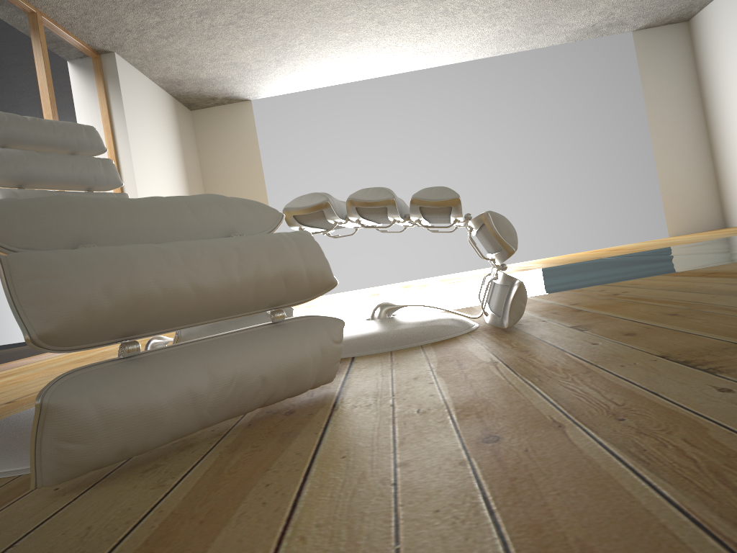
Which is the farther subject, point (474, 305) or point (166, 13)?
point (166, 13)

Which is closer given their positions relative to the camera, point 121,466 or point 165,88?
point 121,466

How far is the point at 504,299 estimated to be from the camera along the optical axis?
1.55 meters

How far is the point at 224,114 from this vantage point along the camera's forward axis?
7641 mm

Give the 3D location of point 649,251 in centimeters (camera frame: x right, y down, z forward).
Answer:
(203, -4, 462)

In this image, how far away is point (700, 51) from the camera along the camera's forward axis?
23.9 feet

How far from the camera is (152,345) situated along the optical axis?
210cm

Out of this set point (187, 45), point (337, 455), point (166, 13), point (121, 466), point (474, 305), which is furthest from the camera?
point (187, 45)

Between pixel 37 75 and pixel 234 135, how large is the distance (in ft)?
10.7

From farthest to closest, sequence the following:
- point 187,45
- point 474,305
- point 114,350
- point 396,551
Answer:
point 187,45 > point 114,350 > point 474,305 > point 396,551

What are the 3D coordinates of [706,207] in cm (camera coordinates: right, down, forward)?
(393, -58, 741)

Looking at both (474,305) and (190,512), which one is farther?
(474,305)

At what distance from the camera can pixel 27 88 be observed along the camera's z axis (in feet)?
14.1

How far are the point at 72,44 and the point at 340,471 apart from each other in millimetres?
5343

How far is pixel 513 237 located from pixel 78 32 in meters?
4.73

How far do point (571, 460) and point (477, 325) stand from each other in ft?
3.97

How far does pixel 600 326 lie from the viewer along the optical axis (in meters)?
1.40

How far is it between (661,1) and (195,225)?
6.96 meters

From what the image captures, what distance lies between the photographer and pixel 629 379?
87 cm

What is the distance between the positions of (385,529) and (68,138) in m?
2.30

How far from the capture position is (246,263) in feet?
3.27

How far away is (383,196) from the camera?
5.18ft

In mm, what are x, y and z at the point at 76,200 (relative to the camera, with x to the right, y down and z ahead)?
(-430, -84, 941)
